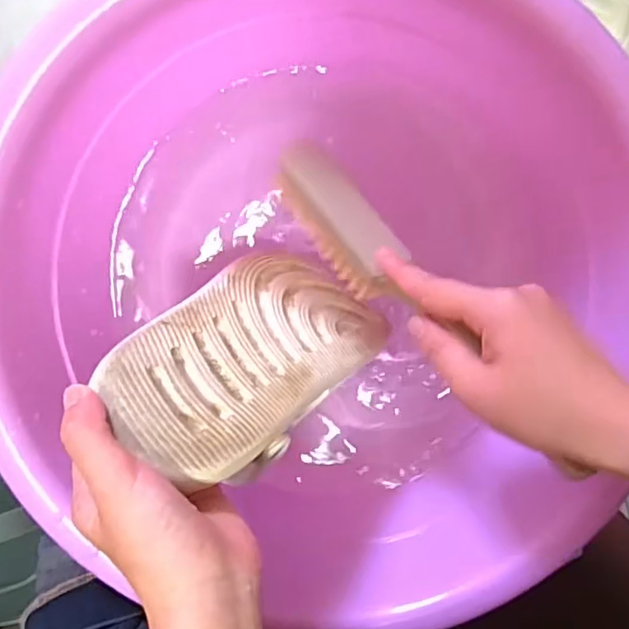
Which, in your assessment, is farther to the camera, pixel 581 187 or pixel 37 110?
pixel 581 187

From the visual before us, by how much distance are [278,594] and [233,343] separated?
0.604ft

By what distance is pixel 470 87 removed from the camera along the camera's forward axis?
37.6cm

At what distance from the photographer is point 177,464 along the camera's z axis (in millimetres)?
269

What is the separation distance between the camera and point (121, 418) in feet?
0.885

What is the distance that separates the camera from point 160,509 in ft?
0.798

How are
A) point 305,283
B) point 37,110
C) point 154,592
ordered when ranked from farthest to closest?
1. point 305,283
2. point 37,110
3. point 154,592

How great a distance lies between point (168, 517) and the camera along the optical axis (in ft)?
0.799

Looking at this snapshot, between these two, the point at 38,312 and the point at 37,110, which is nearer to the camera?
the point at 37,110

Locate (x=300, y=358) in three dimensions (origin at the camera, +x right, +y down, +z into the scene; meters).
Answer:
(-0.007, 0.028, 0.359)

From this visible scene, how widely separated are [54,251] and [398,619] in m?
0.323

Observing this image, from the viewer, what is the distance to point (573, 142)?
34.2 centimetres

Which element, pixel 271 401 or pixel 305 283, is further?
pixel 305 283

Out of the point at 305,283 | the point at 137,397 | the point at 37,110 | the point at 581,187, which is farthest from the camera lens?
the point at 305,283

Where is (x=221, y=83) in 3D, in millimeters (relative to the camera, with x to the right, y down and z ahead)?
(-65, -163, 426)

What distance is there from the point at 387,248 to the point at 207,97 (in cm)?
19.3

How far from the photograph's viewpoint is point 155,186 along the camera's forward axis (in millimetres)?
447

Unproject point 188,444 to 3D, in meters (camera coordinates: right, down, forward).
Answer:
(-0.059, 0.062, 0.278)

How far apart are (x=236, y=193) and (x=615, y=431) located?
33.7cm

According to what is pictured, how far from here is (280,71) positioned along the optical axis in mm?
424

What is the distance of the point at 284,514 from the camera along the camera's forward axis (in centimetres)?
43.9

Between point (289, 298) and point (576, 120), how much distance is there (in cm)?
20.3

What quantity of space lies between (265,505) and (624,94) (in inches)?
13.91
